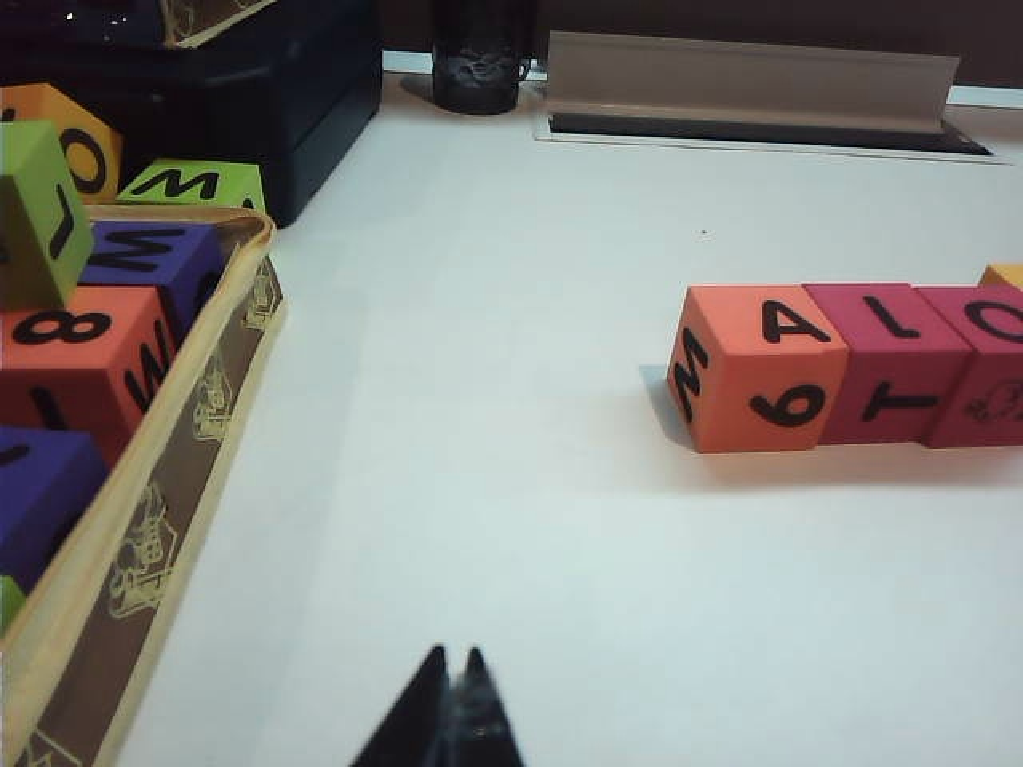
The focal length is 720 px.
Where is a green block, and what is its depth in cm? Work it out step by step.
Location: (43, 222)
Edge pixels: (46, 122), (46, 307)
Span in pixels = 307 - 122 = 185 px
True span ≈ 6.8 cm
Distance = focal length · true span / span in pixels = 720 · 6.8 / 185 = 26.5 cm
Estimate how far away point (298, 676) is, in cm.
21.7
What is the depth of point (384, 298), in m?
0.385
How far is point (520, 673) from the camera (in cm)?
22.1
